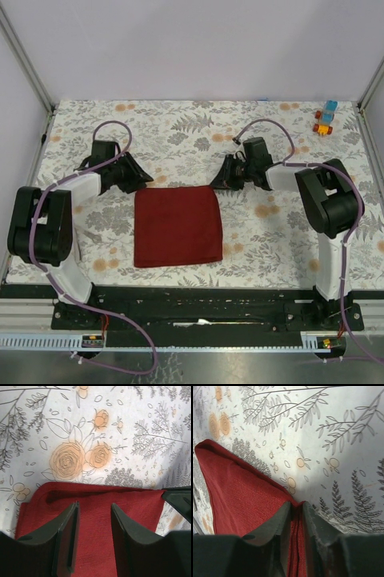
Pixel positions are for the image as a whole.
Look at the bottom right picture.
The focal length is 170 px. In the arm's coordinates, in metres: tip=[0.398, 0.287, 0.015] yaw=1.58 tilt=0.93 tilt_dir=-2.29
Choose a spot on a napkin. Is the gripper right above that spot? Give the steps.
Napkin: at (242, 501)
Going straight down, the gripper lands at: (304, 501)
Gap right in the picture: about -0.096 m
Gap up in the picture: about -0.026 m
Picture right, in the arm's axes = (cos(yaw), sin(yaw)) = (cos(1.58), sin(1.58)) = (-0.009, 1.000)
Picture up, in the arm's axes = (-sin(yaw), cos(yaw)) = (-1.000, -0.009)
Move = gap right * picture right + gap up * picture up = -0.096 * (-0.009, 1.000) + (-0.026) * (-1.000, -0.009) = (0.027, -0.096) m
Goal = tip + move = (0.398, 0.287) + (0.027, -0.096) = (0.425, 0.191) m
Length of the move = sqrt(0.027^2 + (-0.096)^2) = 0.100 m
Lined up (within 0.02 m)? 0.100 >= 0.02, so no
